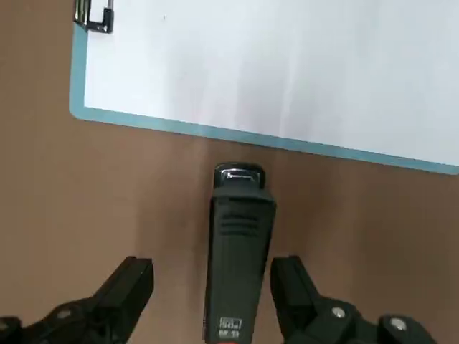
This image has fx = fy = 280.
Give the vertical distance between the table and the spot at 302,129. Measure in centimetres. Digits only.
0.0
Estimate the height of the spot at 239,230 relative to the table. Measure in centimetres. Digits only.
8.1
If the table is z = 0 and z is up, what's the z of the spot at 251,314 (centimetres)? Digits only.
6.3
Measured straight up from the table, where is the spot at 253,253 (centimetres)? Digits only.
7.7
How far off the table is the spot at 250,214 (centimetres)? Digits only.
8.3
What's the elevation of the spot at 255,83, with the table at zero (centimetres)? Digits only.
0.0
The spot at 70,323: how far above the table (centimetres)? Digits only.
13.7
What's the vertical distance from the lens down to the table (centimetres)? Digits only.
21.4
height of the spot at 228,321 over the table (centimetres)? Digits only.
6.2
